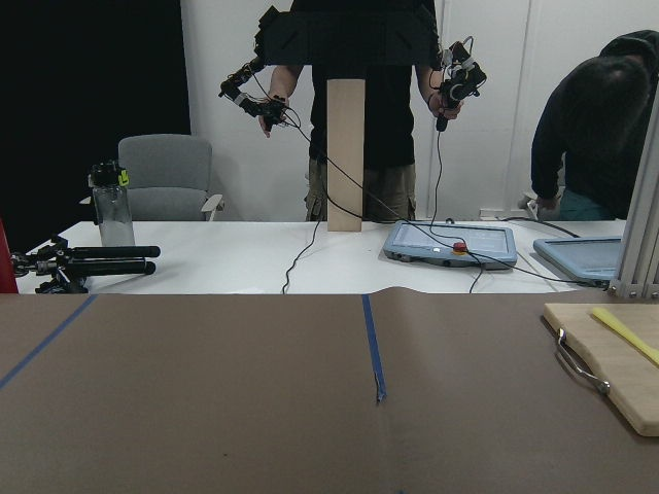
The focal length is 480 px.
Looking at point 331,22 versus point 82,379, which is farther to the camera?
point 331,22

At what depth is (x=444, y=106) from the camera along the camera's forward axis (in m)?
1.321

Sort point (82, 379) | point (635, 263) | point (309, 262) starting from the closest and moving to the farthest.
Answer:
point (82, 379), point (635, 263), point (309, 262)

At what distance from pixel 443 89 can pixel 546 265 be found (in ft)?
1.798

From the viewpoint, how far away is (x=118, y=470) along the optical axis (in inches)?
15.67

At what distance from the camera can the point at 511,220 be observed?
4.582 feet

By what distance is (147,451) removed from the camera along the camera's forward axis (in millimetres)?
419

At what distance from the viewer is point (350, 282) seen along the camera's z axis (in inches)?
39.39

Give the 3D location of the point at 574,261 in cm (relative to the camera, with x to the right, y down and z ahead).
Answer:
(52.5, 2.6, 103.0)

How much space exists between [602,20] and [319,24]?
193.7 centimetres

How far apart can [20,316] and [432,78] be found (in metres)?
1.224

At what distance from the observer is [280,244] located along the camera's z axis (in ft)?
3.991

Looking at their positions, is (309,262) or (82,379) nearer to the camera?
(82,379)

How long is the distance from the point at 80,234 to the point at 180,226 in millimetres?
256

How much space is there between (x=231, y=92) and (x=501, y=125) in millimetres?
1656

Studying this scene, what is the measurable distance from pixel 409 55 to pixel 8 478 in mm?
1108

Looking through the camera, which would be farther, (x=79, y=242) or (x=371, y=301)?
(x=79, y=242)

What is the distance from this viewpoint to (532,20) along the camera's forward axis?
234.8 centimetres

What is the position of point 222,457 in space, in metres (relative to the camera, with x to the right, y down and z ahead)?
(-0.092, 0.179, 0.413)

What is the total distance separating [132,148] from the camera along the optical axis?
222.2 centimetres

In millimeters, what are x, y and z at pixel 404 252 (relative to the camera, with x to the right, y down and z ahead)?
(169, 7, 1095)

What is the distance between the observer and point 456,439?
0.432 metres

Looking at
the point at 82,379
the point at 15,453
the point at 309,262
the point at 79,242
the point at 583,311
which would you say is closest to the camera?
the point at 15,453
